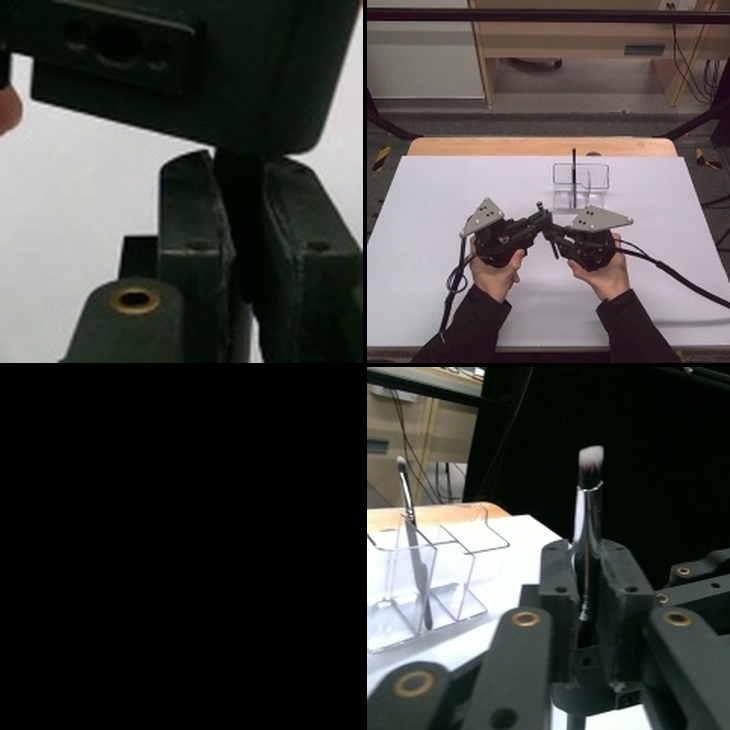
**nearer the camera? the spot at pixel [43, 240] or the spot at pixel [195, 325]**
spot at pixel [195, 325]

**Quick one: depth of the spot at pixel [220, 336]? Measure in millimetres.**
93

**The spot at pixel [257, 57] and the spot at pixel [153, 158]: which of them is farther from the lens?**
spot at pixel [153, 158]

